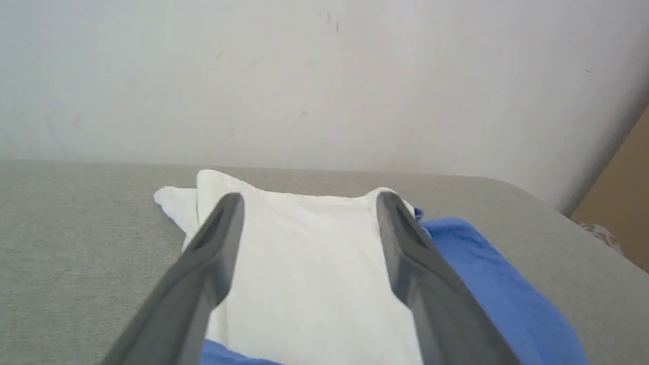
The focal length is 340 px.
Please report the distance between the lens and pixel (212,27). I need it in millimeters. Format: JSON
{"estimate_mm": 488}

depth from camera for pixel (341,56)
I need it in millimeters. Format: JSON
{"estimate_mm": 574}

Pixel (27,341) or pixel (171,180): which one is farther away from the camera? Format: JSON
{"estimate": "pixel (171,180)"}

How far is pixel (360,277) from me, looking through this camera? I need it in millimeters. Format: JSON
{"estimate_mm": 312}

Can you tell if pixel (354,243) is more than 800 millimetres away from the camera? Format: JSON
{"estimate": false}

